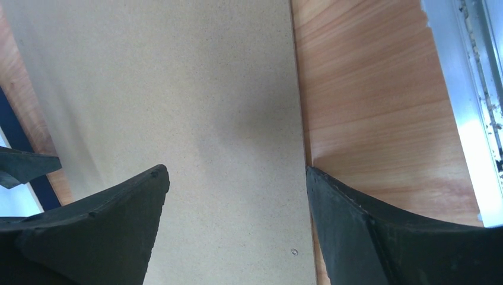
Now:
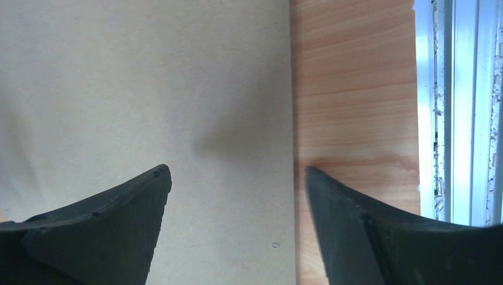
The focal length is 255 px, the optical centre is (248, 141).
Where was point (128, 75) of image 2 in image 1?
[176, 122]
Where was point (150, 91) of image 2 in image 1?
[194, 134]
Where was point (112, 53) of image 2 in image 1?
[163, 105]
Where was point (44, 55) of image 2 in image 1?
[117, 113]
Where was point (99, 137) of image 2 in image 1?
hidden
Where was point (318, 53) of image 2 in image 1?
[337, 83]
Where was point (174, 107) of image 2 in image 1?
[214, 146]
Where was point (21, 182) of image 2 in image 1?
hidden
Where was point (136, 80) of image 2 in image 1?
[182, 126]
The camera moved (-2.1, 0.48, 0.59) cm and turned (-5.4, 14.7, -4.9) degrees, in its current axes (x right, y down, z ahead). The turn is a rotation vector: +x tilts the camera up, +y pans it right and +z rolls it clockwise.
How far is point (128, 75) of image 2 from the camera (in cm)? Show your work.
Match in image 1: (176, 122)
Lens distortion: small
Without the rotation = (176, 122) rotated by (5.4, -14.7, 4.9) degrees = (100, 84)
Shift in x = 100 − 128 = -28 px
Pixels from centre = 100 − 248 = -148 px
Depth = (focal length × move right − pixels from centre × move ahead) ÷ shift = (255 × (-2.1) − (-148) × 0.59) ÷ (-28) = (-535.5 − (-87.32)) ÷ (-28) = -448.18 ÷ (-28) = 16.0 cm
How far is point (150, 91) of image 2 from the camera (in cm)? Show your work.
Match in image 1: (194, 134)
Lens distortion: small
Without the rotation = (194, 134) rotated by (5.4, -14.7, 4.9) degrees = (121, 100)
Shift in x = 121 − 150 = -29 px
Pixels from centre = 121 − 248 = -127 px
Depth = (focal length × move right − pixels from centre × move ahead) ÷ shift = (255 × (-2.1) − (-127) × 0.59) ÷ (-29) = (-535.5 − (-74.93)) ÷ (-29) = -460.57 ÷ (-29) = 15.9 cm
